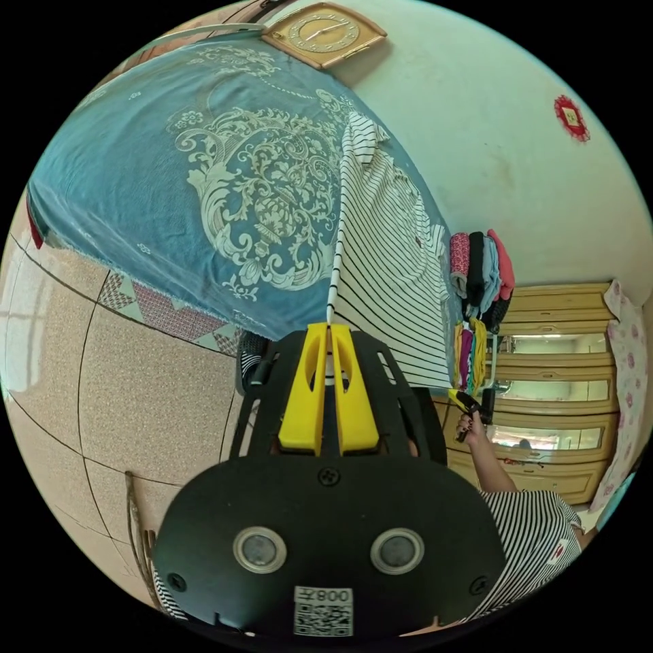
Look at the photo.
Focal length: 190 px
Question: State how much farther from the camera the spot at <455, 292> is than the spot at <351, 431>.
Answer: approximately 1.016 m

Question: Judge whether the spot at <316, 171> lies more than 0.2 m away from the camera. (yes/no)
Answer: yes

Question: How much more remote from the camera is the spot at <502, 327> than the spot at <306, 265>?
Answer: approximately 1.085 m

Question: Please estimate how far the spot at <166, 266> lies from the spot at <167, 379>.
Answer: approximately 0.608 m

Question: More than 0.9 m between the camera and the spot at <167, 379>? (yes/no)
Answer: no

